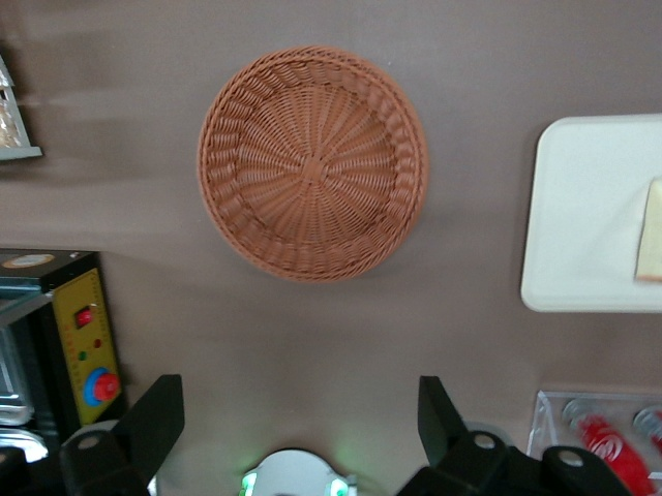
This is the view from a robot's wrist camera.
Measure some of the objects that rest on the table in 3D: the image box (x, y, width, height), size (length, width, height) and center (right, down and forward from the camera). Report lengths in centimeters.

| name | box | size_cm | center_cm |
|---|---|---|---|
| round wicker basket | [198, 47, 231, 235] | [28.1, 28.1, 6.1] | [-2.4, -10.1, 52.9] |

